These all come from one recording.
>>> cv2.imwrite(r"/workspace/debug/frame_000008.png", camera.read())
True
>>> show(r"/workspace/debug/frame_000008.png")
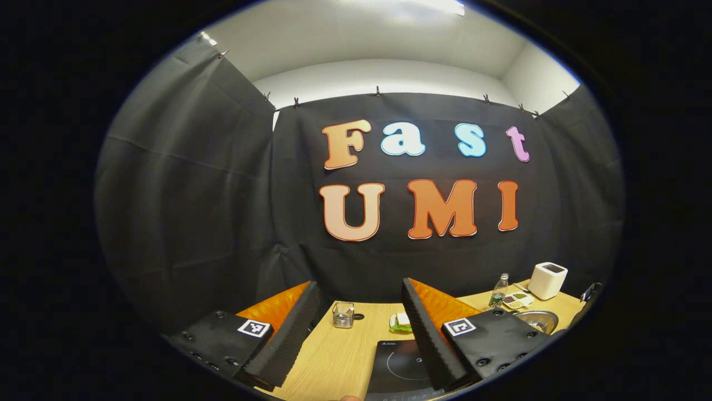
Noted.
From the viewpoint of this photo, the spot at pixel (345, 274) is 766mm away.
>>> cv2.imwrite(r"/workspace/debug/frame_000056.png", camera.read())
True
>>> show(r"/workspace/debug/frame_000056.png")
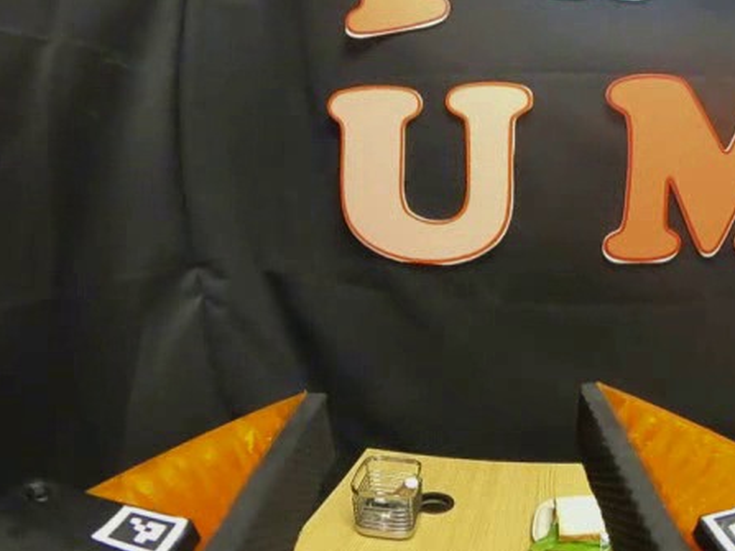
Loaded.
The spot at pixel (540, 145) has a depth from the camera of 662mm.
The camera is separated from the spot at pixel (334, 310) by 816mm.
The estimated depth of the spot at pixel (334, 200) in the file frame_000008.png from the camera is 824mm.
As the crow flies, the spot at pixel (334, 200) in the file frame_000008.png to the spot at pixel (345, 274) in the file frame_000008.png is 396mm.
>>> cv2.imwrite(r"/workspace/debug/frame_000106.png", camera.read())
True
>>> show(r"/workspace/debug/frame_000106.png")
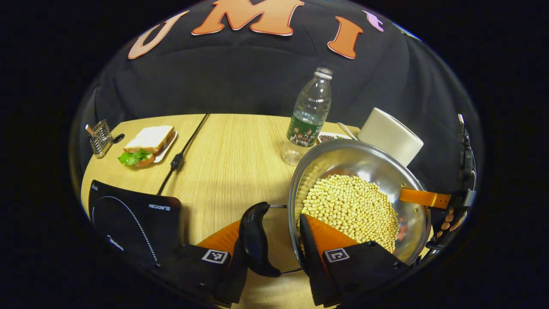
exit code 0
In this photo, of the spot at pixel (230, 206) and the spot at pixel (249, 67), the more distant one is the spot at pixel (249, 67).
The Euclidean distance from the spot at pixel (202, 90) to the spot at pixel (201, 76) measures 58mm.
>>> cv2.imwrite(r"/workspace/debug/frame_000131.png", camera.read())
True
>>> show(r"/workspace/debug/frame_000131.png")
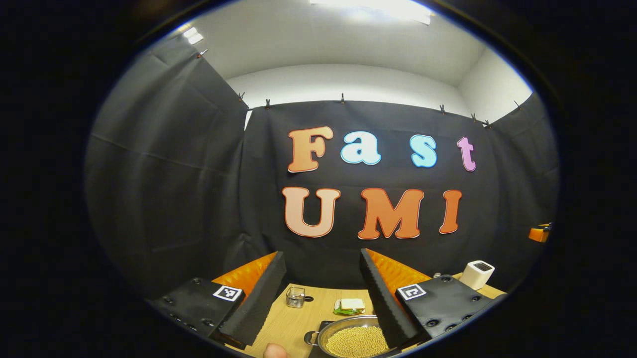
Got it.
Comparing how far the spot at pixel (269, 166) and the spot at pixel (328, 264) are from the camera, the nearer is the spot at pixel (328, 264).
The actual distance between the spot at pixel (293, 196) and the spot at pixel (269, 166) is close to 260mm.
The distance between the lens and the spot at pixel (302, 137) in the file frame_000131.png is 906mm.
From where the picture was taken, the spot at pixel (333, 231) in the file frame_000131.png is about 750mm away.
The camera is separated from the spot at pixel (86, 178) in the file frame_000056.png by 666mm.
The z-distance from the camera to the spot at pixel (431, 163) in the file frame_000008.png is 760mm.
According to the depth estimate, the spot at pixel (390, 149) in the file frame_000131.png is 796mm from the camera.
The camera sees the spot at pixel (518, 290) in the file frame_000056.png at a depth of 709mm.
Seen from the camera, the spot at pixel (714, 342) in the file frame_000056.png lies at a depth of 624mm.
